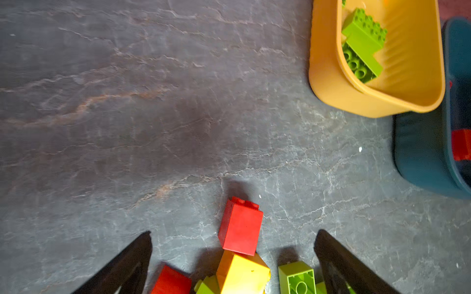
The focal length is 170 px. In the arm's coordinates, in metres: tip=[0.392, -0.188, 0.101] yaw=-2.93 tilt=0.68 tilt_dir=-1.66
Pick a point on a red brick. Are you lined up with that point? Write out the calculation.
Red brick: pixel (240, 226)
Going straight down, the gripper lands at: (212, 211)
Error right in the picture ≈ 0.023 m
Error up in the picture ≈ -0.009 m
Picture right, in the arm's axes = (cos(yaw), sin(yaw)) = (cos(-2.93), sin(-2.93)) = (-0.978, -0.210)
Picture up, in the arm's axes = (-sin(yaw), cos(yaw)) = (0.210, -0.978)
Move = error right × picture right + error up × picture up = 0.023 × (-0.978, -0.210) + (-0.009) × (0.210, -0.978) = (-0.024, 0.004) m
Target = tip + move = (0.392, -0.188) + (-0.024, 0.004) = (0.368, -0.184) m
Distance to move = √((-0.024)² + 0.004²) = 0.024 m
Lined up (within 0.02 m)? 0.024 ≥ 0.02, so no
